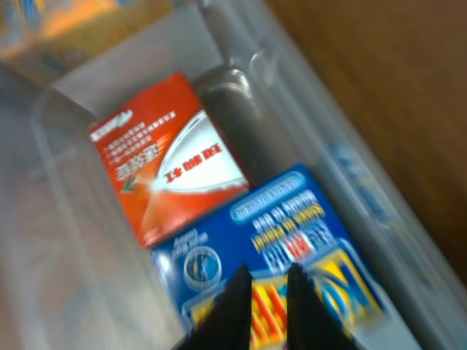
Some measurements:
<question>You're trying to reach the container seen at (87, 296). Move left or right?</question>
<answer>left</answer>
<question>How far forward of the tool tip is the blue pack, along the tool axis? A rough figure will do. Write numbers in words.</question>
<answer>seven centimetres</answer>
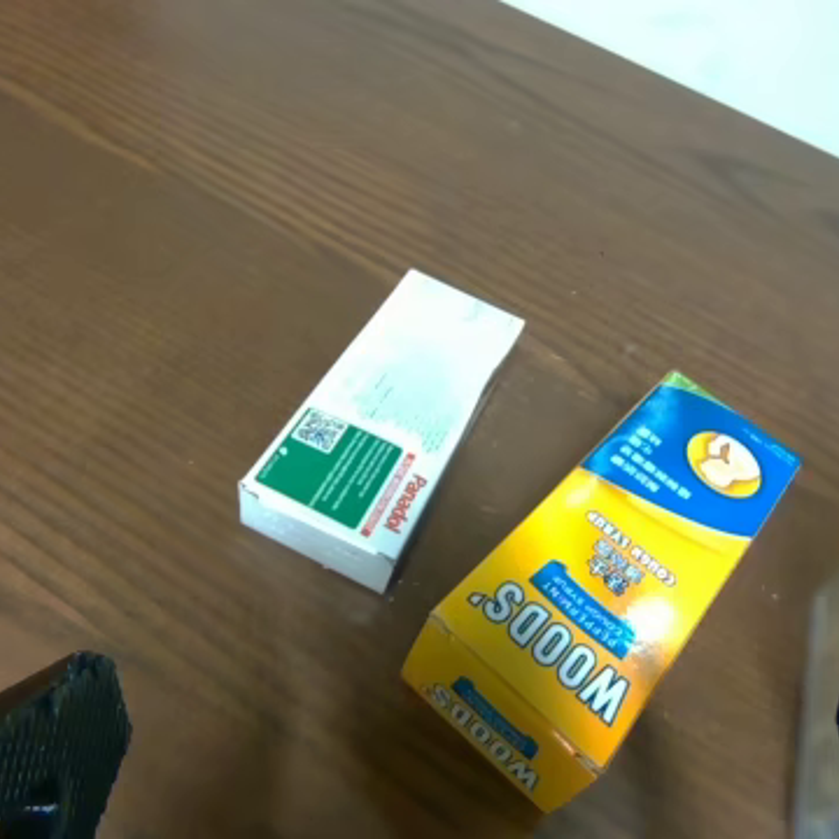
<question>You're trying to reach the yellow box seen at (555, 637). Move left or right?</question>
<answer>right</answer>
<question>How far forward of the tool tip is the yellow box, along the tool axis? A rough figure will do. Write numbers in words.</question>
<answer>eight centimetres</answer>
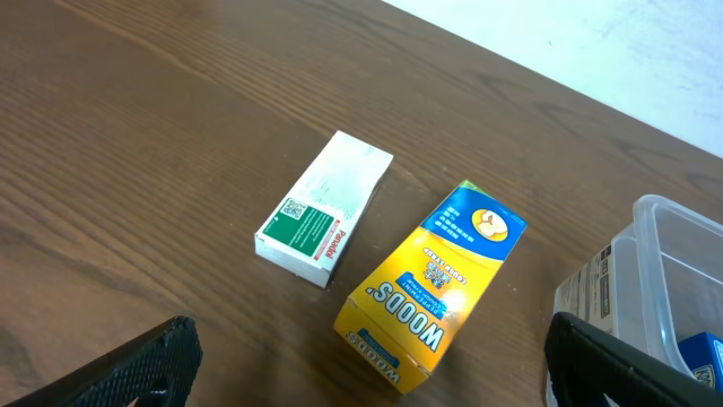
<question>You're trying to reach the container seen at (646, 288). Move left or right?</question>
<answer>right</answer>
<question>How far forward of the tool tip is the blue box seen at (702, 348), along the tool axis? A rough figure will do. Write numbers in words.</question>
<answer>ten centimetres</answer>
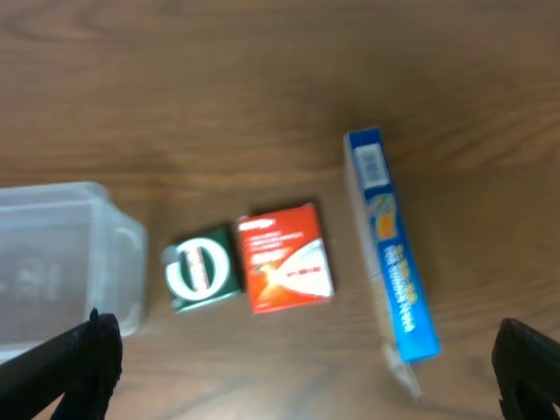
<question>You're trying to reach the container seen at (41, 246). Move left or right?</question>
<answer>left</answer>
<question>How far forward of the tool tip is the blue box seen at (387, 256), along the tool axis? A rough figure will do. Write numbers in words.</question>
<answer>sixteen centimetres</answer>
